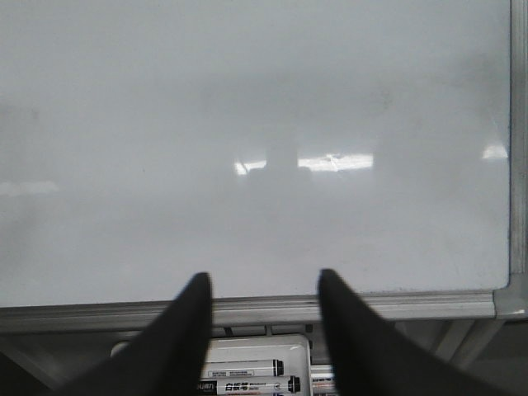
is the gripper right of the tray at (301, 351) No
Would a 40 cm advance of the TCP along its approach vector fall short of the tray at (301, 351)? No
